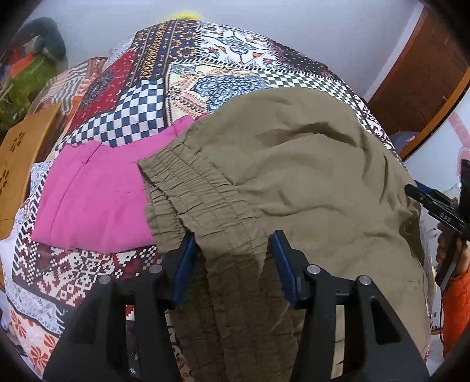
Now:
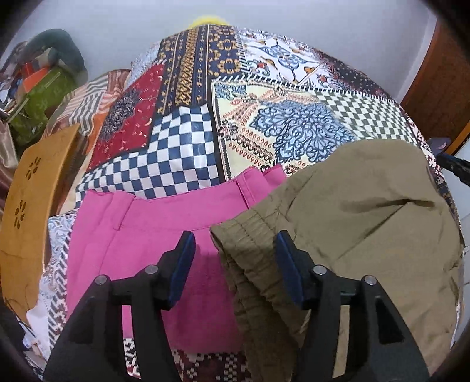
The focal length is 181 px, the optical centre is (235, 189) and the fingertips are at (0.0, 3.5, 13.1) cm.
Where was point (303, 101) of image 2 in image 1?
[241, 75]
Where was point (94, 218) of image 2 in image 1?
[68, 159]
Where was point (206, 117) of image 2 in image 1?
[160, 86]
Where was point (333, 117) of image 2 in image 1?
[260, 82]
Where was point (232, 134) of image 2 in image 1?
[176, 95]
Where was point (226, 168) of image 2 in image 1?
[170, 120]
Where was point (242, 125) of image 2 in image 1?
[184, 89]
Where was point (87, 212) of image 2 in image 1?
[63, 157]
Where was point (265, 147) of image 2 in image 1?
[200, 104]
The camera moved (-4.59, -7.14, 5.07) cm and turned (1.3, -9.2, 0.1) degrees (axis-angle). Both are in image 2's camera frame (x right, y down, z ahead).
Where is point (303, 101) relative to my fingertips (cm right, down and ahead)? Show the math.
Match in image 1: (241, 75)
Lens distortion: too large to triangulate
Estimated depth: about 23.3 cm
Right of the camera: about 10.1 cm
Down from the camera: about -13.1 cm
From the fingertips = (right, down, depth) - fingertips = (10.1, -13.1, 23.3) - (0.0, 3.5, 13.1) = (10.1, -16.6, 10.2) cm
Is that point where the fingertips would close? no
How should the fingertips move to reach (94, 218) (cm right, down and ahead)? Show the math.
Match in image 1: (68, 159)
Lens distortion: too large to triangulate
Estimated depth: about 16.0 cm
Right of the camera: about -16.3 cm
Down from the camera: about 3.3 cm
From the fingertips = (right, down, depth) - fingertips = (-16.3, 3.3, 16.0) - (0.0, 3.5, 13.1) = (-16.3, -0.2, 2.9) cm
Is that point where the fingertips would close? no
